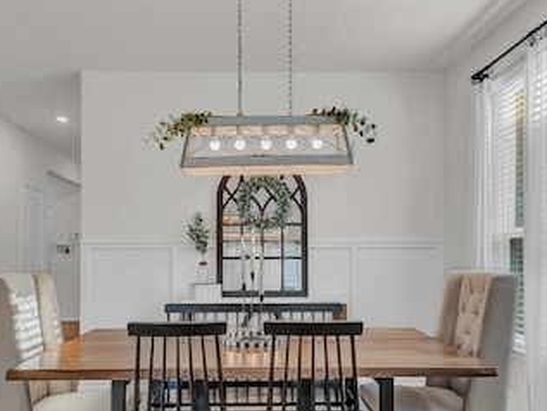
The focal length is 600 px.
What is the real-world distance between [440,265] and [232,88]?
7.57 ft

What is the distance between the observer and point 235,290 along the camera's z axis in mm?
5023

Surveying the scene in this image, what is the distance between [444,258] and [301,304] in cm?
130

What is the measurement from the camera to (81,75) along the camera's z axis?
517 centimetres

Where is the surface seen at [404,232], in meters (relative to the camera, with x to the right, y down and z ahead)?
(1.12, 0.24, 5.13)

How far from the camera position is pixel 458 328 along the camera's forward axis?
2917 mm

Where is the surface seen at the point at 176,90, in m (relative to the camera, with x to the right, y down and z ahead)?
(-0.81, -0.94, 5.17)

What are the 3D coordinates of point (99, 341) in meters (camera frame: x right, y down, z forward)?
(-0.82, 0.64, 2.79)

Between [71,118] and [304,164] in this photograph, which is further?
[71,118]

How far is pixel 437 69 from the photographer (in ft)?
17.0

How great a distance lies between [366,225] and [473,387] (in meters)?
2.76

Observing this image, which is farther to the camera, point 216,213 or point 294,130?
point 216,213

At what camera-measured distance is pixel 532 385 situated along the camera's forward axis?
10.5 ft

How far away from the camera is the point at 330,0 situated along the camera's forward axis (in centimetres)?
374

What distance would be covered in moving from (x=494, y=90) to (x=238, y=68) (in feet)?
6.06

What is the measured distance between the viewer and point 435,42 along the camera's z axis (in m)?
4.49

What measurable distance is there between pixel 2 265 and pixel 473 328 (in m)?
5.48

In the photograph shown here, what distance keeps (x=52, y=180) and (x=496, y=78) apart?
6.44 meters

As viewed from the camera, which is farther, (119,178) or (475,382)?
(119,178)

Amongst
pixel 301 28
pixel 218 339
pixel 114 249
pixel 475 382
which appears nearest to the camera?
pixel 218 339

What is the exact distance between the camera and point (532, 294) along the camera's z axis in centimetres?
327

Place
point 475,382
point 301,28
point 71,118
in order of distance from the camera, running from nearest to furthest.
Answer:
point 475,382
point 301,28
point 71,118

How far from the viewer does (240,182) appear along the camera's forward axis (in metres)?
5.06
